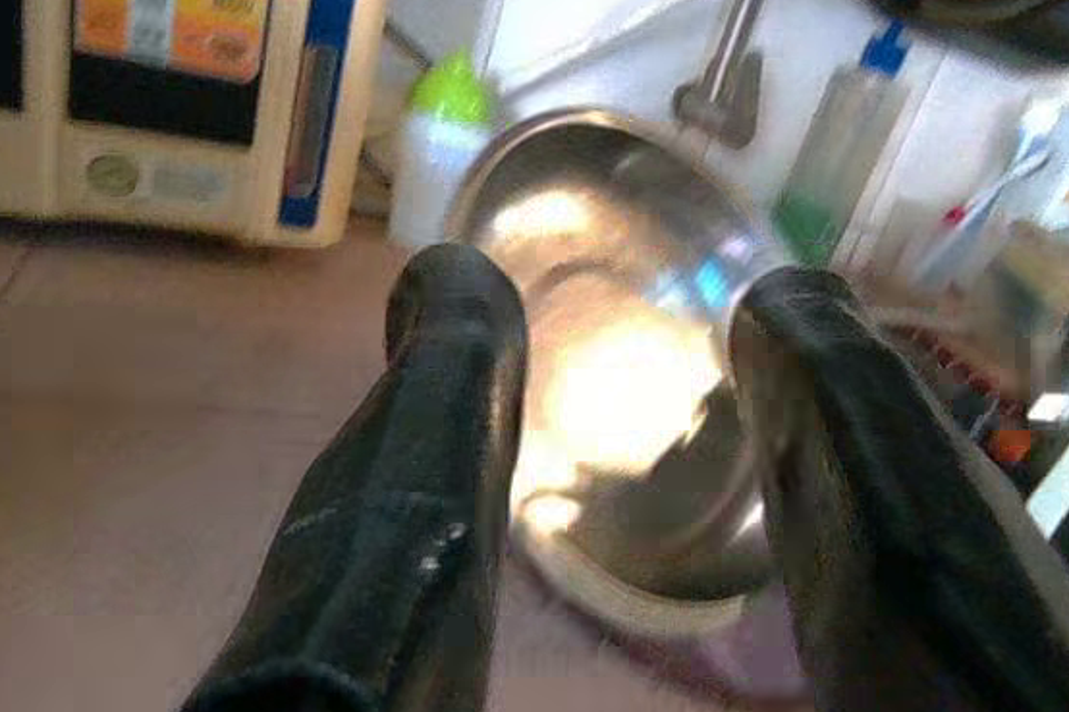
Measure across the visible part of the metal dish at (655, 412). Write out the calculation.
Actual size ≈ 17.5 cm
Opposite edges: (588, 111), (704, 631)
Size in pixels = √((704 − 588)² + (631 − 111)²) = 533 px
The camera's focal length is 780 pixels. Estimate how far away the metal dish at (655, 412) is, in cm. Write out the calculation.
Depth = focal length × actual size / size in pixels = 780 × 17.5 / 533 = 25.6 cm
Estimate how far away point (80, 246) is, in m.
0.346
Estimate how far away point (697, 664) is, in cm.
24.2
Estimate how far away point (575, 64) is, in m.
0.547
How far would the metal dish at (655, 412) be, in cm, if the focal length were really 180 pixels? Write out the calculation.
Depth = focal length × actual size / size in pixels = 180 × 17.5 / 533 = 5.9 cm
